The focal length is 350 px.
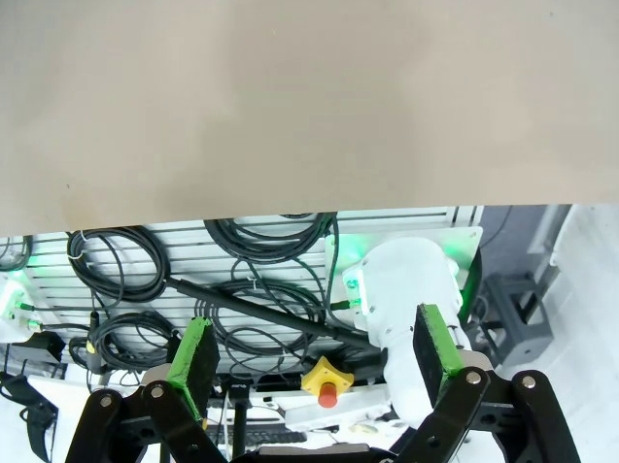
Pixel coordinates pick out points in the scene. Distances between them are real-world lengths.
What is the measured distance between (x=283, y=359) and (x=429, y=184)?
1.819 ft

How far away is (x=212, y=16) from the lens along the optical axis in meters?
0.195

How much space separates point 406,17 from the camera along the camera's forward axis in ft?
0.653

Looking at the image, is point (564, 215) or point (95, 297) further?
point (564, 215)

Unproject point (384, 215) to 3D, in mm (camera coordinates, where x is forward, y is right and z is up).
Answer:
(483, 104, 22)

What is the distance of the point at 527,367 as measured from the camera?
1649 millimetres

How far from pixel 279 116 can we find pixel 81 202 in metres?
0.203

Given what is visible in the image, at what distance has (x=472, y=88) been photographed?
0.754ft

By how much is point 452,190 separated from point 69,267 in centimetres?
61.3

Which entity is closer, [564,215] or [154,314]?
[154,314]

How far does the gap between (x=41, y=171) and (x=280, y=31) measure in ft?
0.805

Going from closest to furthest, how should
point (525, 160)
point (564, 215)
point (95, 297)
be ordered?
point (525, 160)
point (95, 297)
point (564, 215)

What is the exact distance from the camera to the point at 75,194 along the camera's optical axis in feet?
0.903

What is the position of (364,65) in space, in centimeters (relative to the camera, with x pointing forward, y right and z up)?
(22.1, 3.8, 11.4)

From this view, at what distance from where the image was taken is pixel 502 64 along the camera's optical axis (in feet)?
0.708

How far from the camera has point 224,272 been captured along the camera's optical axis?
54.9cm

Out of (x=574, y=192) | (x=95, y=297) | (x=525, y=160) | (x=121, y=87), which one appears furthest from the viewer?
(x=95, y=297)

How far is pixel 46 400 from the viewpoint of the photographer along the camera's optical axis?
5.806ft

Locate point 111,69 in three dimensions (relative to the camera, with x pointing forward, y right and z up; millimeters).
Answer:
(210, -144, 119)

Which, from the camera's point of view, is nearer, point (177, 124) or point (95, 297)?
point (177, 124)

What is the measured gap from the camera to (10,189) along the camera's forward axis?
0.264m

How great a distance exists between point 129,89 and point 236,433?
0.692 metres

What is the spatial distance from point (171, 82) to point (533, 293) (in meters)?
2.014
